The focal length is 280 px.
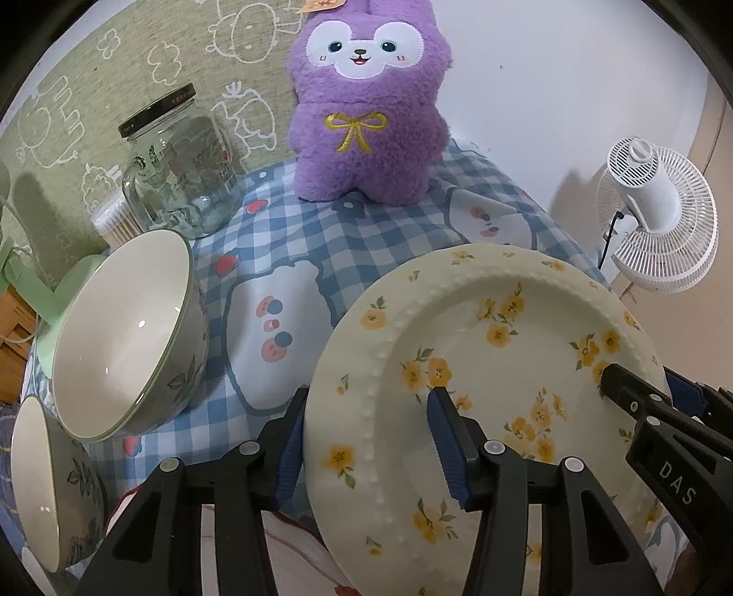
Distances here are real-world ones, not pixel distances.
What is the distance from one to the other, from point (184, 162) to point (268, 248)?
0.10 metres

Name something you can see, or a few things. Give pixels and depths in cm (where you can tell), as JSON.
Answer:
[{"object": "purple plush toy", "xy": [367, 101], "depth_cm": 15.3}, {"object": "glass jar", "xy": [179, 161]}, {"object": "blue checked tablecloth", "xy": [321, 239], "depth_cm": 20.2}]

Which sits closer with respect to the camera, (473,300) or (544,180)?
(473,300)

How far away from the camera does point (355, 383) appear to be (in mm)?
112

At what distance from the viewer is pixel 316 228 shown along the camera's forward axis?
20.9cm

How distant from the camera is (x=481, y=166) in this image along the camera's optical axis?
25.1 centimetres

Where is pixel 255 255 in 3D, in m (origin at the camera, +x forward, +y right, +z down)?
(0.201, -0.088, -0.050)

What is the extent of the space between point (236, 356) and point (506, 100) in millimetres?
426

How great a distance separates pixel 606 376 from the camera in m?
0.12

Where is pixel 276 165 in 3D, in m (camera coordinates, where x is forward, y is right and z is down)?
(0.269, -0.104, -0.174)

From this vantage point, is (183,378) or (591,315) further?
(591,315)

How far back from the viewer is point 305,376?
14.9 cm

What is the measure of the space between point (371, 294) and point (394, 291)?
0.01 m

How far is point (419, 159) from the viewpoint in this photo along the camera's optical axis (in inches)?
7.62

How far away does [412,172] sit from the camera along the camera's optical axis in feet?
0.66

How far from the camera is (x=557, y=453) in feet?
0.37

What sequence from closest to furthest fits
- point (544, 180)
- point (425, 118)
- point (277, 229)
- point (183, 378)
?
1. point (183, 378)
2. point (425, 118)
3. point (277, 229)
4. point (544, 180)

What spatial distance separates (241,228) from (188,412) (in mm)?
160
